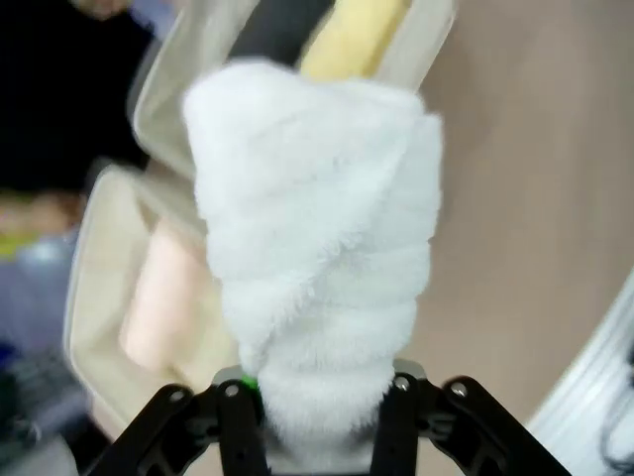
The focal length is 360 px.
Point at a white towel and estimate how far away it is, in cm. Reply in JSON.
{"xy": [317, 259], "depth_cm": 8.7}
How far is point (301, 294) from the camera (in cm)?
9.0
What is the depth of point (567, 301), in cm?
31.2
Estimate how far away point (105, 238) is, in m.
0.370
